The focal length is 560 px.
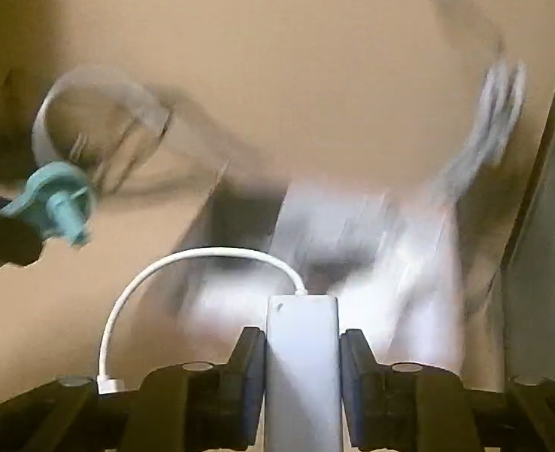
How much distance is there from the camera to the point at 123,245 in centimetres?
48.9

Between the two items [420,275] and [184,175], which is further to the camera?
[184,175]

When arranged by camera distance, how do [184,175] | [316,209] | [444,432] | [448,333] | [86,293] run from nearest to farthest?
1. [444,432]
2. [448,333]
3. [86,293]
4. [316,209]
5. [184,175]

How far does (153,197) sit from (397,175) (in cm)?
24.2

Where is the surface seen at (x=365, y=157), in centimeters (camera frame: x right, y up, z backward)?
(8.2, 6.4, -52.2)

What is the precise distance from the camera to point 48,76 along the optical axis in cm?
57.8

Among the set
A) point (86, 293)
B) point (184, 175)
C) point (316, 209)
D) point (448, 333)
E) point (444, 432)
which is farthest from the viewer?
point (184, 175)

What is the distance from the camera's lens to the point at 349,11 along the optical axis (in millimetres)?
463

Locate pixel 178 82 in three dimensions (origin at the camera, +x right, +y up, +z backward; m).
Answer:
(-0.099, 0.142, -0.539)

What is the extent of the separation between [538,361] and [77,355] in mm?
311

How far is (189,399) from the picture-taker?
8.8cm

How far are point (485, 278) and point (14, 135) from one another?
531 millimetres

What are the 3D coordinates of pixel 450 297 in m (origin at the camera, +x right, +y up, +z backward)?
(0.131, -0.055, -0.410)

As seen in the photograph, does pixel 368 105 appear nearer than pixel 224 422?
No

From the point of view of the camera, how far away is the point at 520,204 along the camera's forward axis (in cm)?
47.2

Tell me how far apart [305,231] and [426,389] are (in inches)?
15.54

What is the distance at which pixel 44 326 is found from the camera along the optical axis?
39.2 centimetres

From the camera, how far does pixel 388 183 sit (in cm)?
52.7

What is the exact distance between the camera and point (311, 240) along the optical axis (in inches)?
18.72

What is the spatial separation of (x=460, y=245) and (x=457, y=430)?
431 mm

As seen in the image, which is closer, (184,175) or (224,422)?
(224,422)

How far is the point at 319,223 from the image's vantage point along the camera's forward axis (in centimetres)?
48.9

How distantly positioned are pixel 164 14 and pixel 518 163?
14.16 inches
